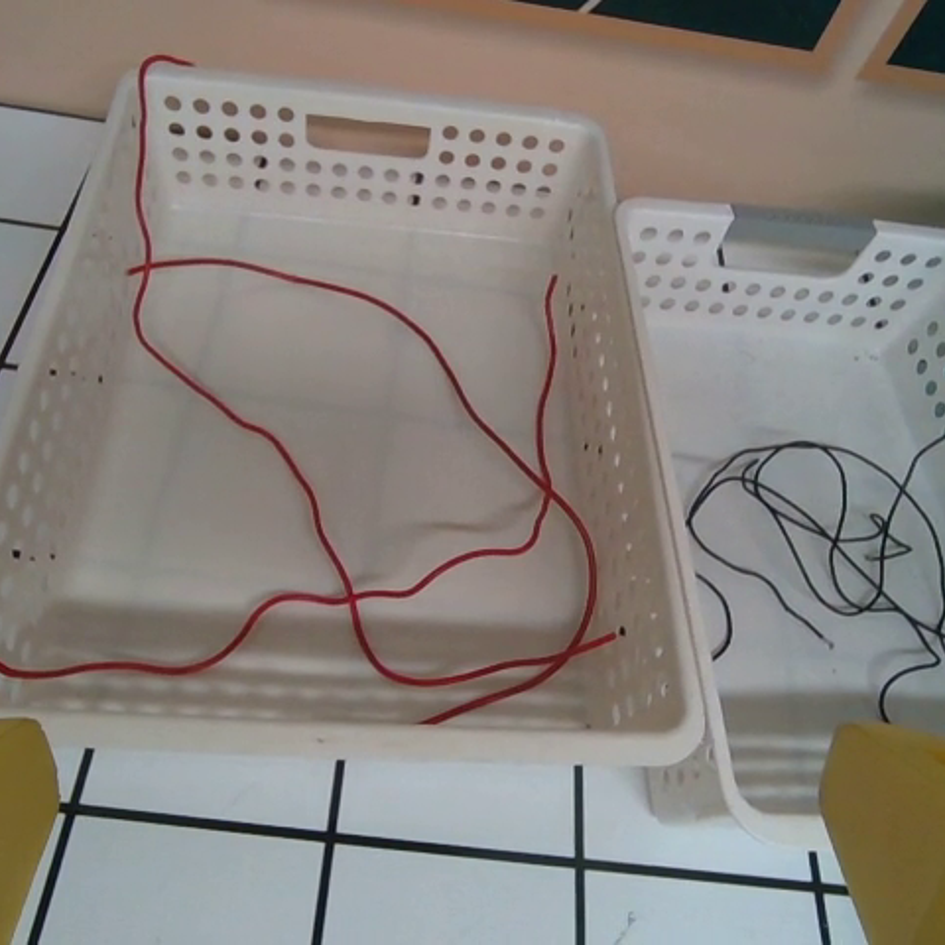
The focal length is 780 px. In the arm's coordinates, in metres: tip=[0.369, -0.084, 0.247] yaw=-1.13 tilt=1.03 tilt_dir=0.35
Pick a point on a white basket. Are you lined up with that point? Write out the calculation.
White basket: pixel (136, 522)
Where the gripper would land if it went straight down: (339, 900)
Offset right in the picture ~ -0.102 m
Offset up in the picture ~ 0.152 m
Picture right, in the arm's axes = (cos(yaw), sin(yaw)) = (cos(-1.13), sin(-1.13)) = (0.427, -0.904)
Picture up, in the arm's axes = (-sin(yaw), cos(yaw)) = (0.904, 0.427)
Move = offset right * picture right + offset up * picture up = -0.102 * (0.427, -0.904) + 0.152 * (0.904, 0.427) = (0.094, 0.157) m
New position = tip + move = (0.369, -0.084) + (0.094, 0.157) = (0.463, 0.073) m
Distance to move = sqrt(0.094**2 + 0.157**2) = 0.183 m
Lined up (within 0.02 m)? 0.183 >= 0.02, so no
